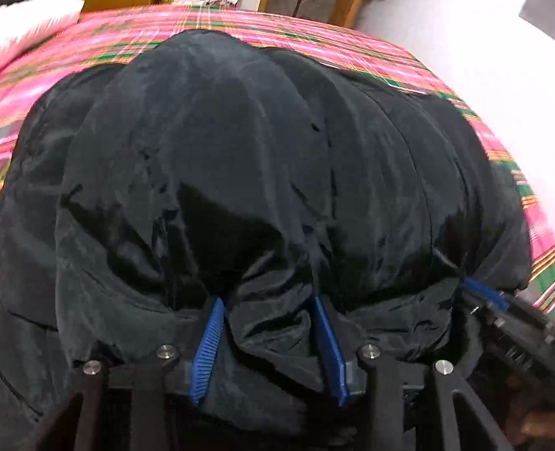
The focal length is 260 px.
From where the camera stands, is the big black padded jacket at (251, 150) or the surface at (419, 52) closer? The big black padded jacket at (251, 150)
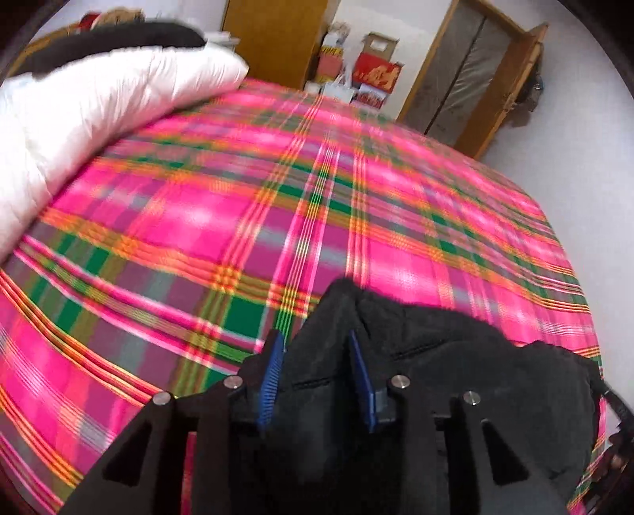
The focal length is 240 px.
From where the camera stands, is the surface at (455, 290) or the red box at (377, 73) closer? The surface at (455, 290)
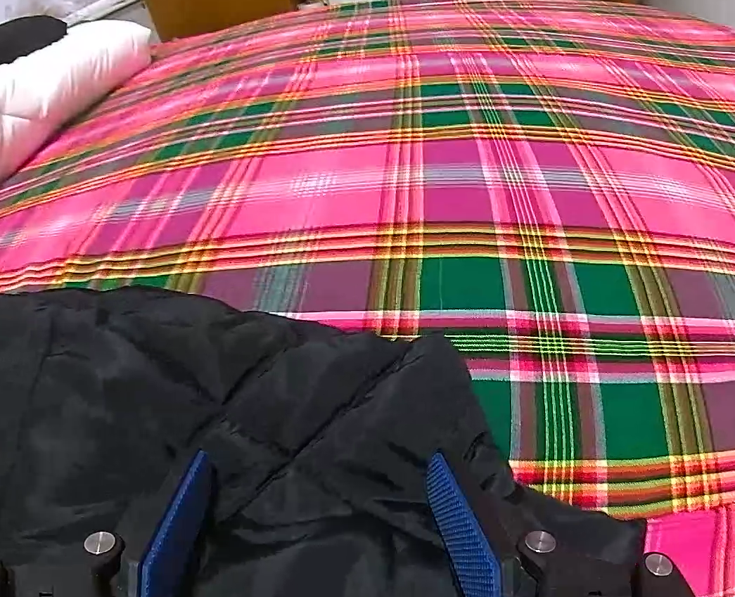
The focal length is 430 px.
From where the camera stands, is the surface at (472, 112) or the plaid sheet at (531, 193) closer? The plaid sheet at (531, 193)
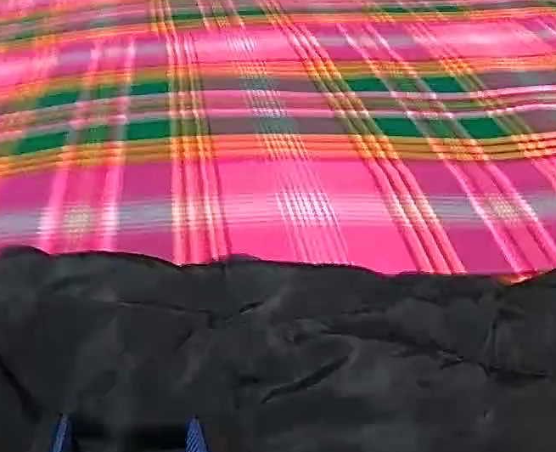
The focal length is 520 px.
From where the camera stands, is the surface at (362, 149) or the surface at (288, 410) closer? The surface at (288, 410)
